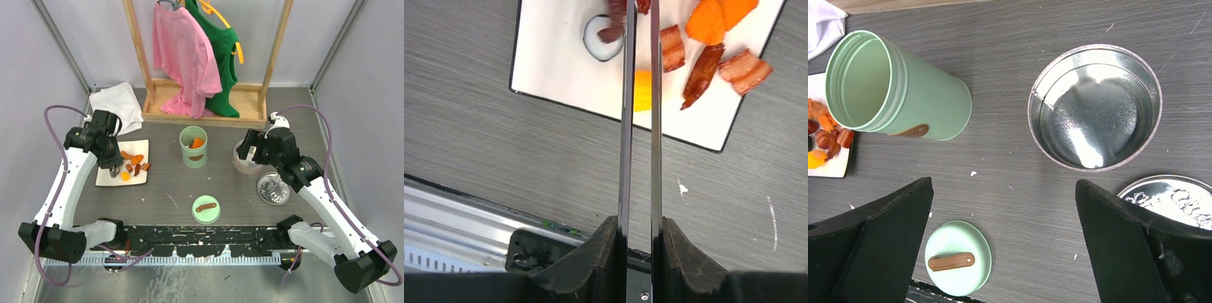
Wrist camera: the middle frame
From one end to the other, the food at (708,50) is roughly 57 mm.
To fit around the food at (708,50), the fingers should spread 19 mm.
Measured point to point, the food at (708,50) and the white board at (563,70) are 130 mm apart.
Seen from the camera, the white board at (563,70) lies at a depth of 278 mm.
